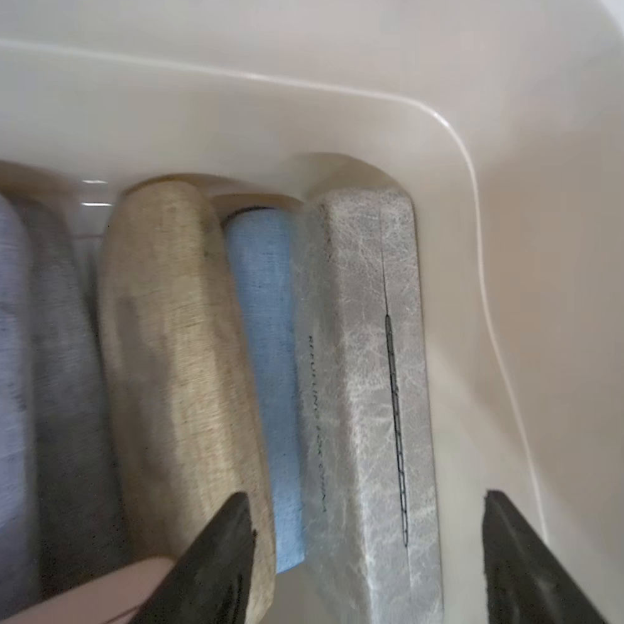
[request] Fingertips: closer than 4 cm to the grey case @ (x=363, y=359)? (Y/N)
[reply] N.
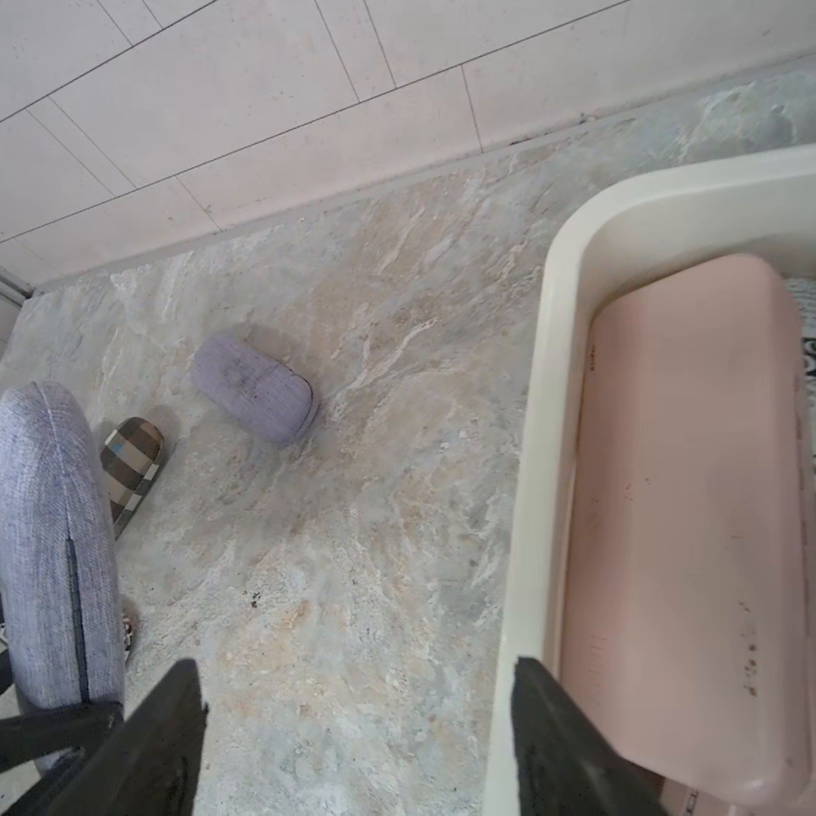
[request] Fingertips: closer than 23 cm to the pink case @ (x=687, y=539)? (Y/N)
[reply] Y.
